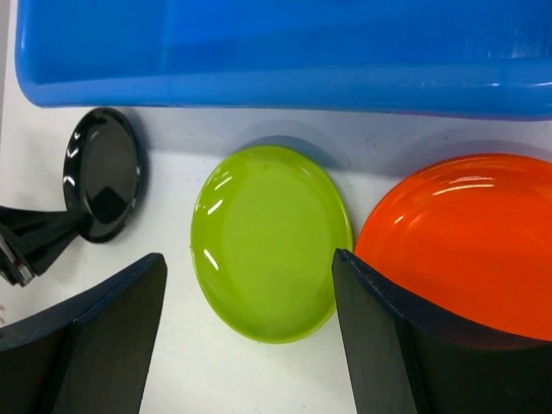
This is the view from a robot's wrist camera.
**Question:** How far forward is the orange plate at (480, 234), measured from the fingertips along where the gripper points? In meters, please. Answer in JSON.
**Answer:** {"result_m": 0.052}

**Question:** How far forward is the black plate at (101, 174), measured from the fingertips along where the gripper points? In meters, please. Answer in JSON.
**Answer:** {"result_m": 0.243}

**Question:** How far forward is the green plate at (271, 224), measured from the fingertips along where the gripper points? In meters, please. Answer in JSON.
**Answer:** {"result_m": 0.111}

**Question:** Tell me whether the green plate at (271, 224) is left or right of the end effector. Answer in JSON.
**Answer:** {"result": "right"}

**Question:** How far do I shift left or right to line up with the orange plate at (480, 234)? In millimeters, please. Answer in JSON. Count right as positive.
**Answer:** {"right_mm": 129}

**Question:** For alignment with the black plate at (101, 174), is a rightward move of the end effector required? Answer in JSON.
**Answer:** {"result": false}

